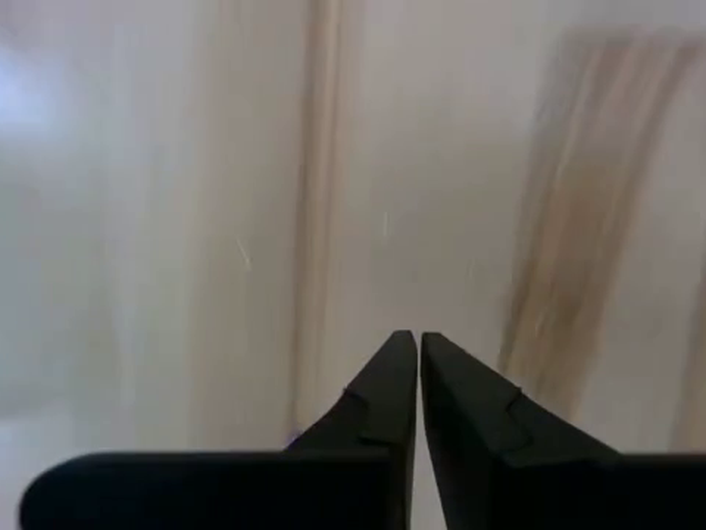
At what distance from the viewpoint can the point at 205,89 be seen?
0.128m

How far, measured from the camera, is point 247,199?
130 mm

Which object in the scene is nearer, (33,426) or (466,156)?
(466,156)

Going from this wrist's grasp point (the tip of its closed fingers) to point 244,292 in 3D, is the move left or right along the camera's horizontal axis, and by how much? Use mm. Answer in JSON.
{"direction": "left", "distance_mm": 45}

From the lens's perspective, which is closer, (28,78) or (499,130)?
(499,130)

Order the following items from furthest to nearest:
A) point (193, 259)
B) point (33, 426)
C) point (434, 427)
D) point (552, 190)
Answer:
point (33, 426) > point (193, 259) > point (552, 190) > point (434, 427)

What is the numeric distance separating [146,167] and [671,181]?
5.29 inches

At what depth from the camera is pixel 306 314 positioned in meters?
0.131

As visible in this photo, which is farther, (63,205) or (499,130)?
(63,205)

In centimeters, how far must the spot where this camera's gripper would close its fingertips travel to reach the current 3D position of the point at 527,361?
3.2

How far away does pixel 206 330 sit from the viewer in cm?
13.8

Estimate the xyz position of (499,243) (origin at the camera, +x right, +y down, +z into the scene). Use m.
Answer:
(0.037, -0.005, 0.117)

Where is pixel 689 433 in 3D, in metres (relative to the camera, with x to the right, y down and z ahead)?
(0.084, 0.042, 0.114)

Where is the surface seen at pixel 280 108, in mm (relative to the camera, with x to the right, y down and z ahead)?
(-19, -40, 124)

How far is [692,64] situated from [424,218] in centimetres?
6.9

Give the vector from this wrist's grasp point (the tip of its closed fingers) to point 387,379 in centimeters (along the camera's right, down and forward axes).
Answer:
(-0.9, -0.1, -2.9)

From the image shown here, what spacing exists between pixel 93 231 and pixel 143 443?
66mm

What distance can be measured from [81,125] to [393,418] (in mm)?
124

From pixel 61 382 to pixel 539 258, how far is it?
0.147 metres

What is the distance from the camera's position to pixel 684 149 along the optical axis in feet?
0.345

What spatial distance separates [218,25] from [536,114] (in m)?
0.083

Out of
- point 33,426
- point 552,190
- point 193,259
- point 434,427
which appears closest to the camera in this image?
point 434,427

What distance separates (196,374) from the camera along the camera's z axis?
14.1cm

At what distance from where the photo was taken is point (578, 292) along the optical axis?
0.377ft

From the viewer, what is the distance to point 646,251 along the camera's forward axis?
0.110 m

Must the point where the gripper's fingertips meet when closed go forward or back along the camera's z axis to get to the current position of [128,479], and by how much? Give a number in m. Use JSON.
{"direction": "back", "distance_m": 0.073}

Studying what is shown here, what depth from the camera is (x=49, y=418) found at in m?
0.155
